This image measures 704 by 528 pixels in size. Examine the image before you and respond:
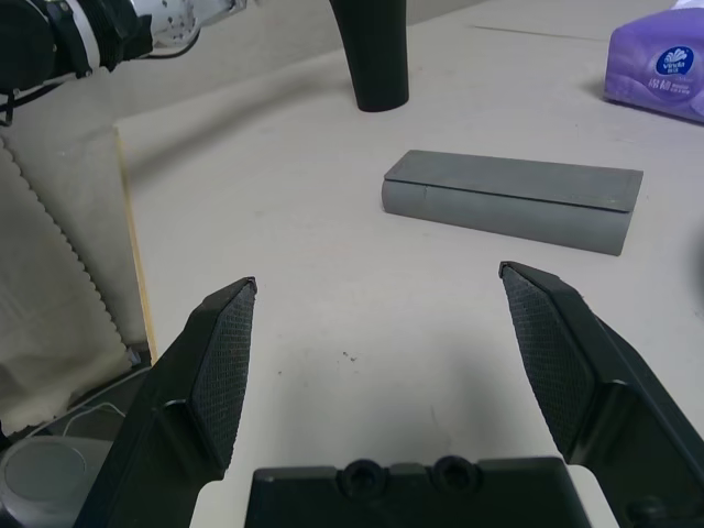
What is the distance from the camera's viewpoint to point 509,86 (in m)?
0.481

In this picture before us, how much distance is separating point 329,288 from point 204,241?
0.126 m

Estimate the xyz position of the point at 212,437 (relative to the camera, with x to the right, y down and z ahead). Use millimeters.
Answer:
(-27, 35, 87)

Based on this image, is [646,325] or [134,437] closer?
[134,437]

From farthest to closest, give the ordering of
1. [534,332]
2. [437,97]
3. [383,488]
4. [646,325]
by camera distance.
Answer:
1. [437,97]
2. [646,325]
3. [534,332]
4. [383,488]

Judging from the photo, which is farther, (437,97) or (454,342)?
(437,97)

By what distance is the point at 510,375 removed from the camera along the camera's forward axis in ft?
0.626

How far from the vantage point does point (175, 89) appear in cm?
103.3

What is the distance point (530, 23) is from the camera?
2.282 ft

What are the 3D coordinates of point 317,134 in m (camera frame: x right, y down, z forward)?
(-0.031, -0.140, 0.468)

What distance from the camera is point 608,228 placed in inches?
9.34

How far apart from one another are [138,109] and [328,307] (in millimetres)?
993

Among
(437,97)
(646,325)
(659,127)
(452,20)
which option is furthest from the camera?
(452,20)

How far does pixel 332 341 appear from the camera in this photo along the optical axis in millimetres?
225

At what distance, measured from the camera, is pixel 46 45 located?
0.330m

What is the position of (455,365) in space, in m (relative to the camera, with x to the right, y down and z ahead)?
(0.051, 0.047, 0.200)

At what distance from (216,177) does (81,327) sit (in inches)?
39.28

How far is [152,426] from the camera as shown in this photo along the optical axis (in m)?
0.075

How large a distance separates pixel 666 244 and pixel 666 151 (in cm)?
12.0

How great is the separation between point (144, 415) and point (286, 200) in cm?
29.2

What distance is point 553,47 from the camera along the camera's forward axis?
57.1cm

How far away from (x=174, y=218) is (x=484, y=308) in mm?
271

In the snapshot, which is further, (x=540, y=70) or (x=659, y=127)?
(x=540, y=70)
